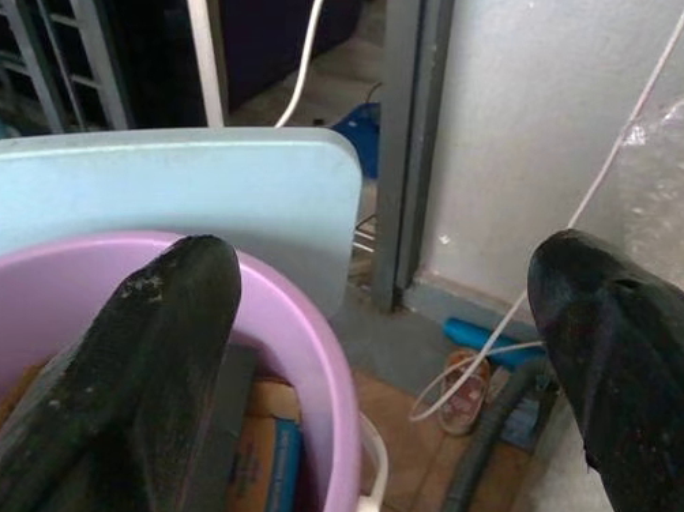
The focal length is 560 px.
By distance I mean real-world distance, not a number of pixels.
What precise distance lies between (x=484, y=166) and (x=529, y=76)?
0.527 feet

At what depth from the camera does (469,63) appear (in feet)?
2.466

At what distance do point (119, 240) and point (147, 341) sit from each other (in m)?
0.333

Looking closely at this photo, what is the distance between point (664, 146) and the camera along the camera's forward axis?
0.613 ft

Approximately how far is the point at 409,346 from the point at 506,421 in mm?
215

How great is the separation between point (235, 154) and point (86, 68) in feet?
3.301

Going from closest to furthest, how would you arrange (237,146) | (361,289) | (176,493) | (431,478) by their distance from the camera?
(176,493) → (237,146) → (431,478) → (361,289)

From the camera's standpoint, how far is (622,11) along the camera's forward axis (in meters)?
0.619

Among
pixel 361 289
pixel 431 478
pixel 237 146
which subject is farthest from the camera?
pixel 361 289

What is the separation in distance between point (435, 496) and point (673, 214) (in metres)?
0.748

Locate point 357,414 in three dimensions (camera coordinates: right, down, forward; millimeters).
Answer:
(8, 81, 286)

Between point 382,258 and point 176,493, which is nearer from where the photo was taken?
point 176,493

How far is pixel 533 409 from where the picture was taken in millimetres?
893

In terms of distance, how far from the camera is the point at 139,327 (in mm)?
67

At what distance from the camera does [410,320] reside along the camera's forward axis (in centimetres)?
106.9

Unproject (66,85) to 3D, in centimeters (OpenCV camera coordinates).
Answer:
(-62.6, -38.8, 125.2)

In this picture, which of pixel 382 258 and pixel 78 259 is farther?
pixel 382 258

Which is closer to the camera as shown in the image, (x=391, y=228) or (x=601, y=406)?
(x=601, y=406)

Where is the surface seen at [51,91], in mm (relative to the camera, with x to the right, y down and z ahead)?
(-656, -371, 1247)

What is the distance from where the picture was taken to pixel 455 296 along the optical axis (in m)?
1.011

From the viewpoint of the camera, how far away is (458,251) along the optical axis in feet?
3.200

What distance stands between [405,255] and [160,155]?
69.0cm

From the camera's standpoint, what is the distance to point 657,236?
0.702ft
